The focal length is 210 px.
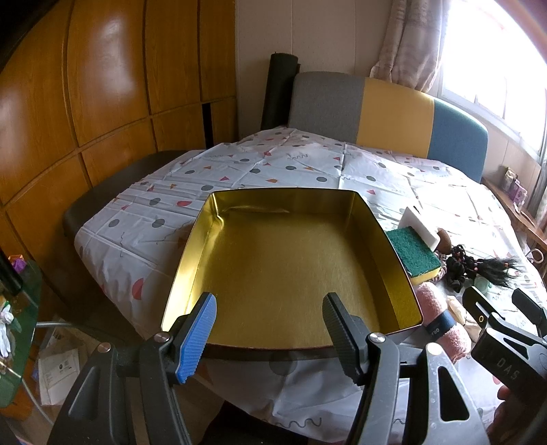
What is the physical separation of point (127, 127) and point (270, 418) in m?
1.038

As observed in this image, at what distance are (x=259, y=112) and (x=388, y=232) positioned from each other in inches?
53.98

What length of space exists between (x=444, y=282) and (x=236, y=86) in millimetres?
1602

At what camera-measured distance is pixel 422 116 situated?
68.0 cm

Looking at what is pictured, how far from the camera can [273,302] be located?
25.9 cm

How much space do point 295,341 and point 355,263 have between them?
156mm

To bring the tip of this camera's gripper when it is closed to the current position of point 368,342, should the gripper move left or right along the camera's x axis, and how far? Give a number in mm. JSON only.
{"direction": "right", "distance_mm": 40}

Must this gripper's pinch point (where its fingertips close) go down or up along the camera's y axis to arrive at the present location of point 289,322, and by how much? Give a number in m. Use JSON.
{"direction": "down", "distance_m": 0.064}

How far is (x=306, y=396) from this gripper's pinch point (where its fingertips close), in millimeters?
140

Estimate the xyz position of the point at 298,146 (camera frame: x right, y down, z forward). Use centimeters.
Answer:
(10.4, -32.5, 68.0)

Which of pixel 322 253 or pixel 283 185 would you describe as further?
pixel 283 185

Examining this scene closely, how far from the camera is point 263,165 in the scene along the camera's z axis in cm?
57.5

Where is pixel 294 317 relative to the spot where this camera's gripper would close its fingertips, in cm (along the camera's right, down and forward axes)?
(3.2, 6.0, 11.2)

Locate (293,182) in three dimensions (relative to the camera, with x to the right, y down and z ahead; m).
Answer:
(0.059, -0.138, 0.497)

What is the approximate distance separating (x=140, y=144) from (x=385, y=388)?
1.071m

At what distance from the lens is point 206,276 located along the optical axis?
0.289 meters

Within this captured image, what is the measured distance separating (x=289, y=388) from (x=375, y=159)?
2.341ft

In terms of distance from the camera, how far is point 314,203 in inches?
15.27

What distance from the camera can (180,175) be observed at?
1.823 ft

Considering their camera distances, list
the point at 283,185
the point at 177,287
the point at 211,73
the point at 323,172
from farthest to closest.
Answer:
the point at 211,73 > the point at 323,172 > the point at 283,185 > the point at 177,287

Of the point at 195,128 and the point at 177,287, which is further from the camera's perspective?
the point at 195,128

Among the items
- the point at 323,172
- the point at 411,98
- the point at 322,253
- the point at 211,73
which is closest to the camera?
the point at 322,253

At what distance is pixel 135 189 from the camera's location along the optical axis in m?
0.512

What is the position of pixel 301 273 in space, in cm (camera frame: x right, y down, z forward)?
(4.6, 4.8, 29.4)

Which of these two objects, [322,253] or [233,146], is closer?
[322,253]

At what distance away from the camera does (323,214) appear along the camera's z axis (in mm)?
395

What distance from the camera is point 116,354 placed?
6.0 centimetres
